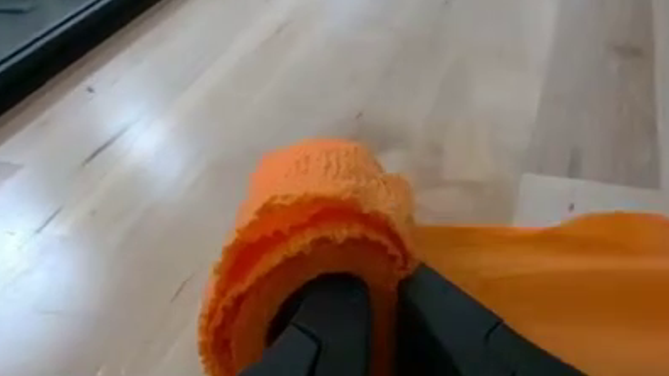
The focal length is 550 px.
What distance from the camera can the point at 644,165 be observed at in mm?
202

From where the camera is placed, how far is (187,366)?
6.47 inches

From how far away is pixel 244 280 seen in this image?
93 mm

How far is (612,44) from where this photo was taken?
26.9cm

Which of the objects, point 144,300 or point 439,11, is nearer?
point 144,300

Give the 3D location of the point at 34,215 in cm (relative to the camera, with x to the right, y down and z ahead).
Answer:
(-12.9, 1.2, 23.1)

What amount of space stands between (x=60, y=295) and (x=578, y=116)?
0.214m

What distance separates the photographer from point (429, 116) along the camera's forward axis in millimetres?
245

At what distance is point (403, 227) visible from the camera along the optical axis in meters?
0.098

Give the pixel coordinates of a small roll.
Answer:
[315,205]

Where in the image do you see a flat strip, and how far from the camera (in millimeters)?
(656, 297), 150 millimeters

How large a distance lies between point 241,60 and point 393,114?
109mm

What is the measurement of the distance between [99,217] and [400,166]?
125 mm

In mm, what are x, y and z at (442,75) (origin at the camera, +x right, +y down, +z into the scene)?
(53, -55, 270)

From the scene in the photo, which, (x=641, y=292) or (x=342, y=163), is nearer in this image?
(x=342, y=163)

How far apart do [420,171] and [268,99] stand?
0.097 m

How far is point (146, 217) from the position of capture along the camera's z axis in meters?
0.219

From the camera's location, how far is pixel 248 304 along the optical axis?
0.300ft

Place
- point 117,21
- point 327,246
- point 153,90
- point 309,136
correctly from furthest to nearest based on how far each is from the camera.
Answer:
point 117,21, point 153,90, point 309,136, point 327,246
